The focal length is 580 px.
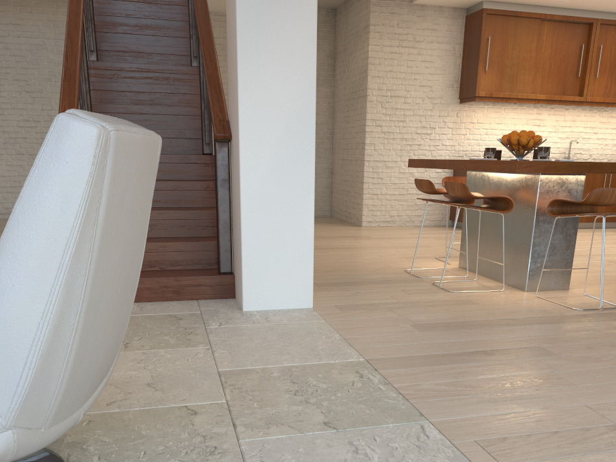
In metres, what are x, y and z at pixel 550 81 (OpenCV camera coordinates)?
(3.24, -1.97, 8.26)

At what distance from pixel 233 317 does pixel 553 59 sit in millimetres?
6644

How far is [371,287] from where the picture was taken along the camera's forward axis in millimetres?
4330

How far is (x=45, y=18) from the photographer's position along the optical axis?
8477 millimetres

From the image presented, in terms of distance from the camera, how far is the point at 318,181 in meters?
9.64

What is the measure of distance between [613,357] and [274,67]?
236cm

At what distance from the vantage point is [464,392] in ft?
7.59

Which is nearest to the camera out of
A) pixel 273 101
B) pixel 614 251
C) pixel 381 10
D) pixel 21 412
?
pixel 21 412

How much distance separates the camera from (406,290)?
4230 millimetres

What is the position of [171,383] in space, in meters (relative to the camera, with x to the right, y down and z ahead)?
(-0.57, 0.63, 2.37)

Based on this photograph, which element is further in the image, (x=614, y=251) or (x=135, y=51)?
(x=614, y=251)

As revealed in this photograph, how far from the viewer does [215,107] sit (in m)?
3.93

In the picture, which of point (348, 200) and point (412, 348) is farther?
point (348, 200)

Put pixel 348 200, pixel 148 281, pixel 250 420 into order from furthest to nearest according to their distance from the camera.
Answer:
pixel 348 200 > pixel 148 281 > pixel 250 420

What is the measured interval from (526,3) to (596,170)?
484cm

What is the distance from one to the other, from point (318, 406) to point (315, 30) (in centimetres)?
221

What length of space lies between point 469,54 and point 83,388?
769 centimetres

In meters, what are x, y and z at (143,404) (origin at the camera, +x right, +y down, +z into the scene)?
(-0.63, 0.66, 2.15)

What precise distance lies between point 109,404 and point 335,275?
9.24 ft

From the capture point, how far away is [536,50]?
319 inches

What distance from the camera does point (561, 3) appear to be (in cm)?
788

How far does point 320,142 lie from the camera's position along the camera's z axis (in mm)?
9575

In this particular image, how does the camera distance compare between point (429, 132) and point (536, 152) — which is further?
point (429, 132)
